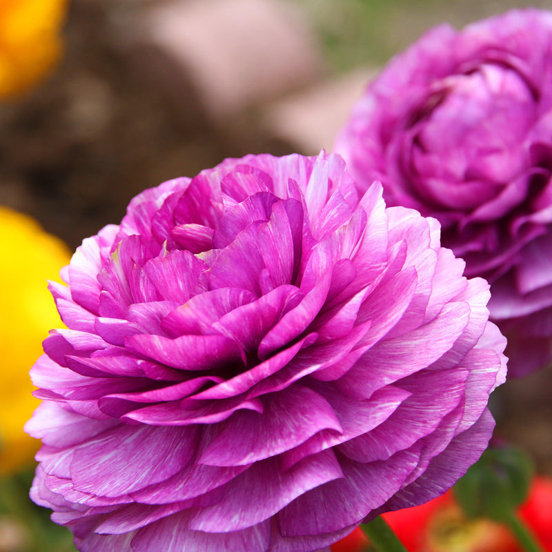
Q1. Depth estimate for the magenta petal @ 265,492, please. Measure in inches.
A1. 7.9

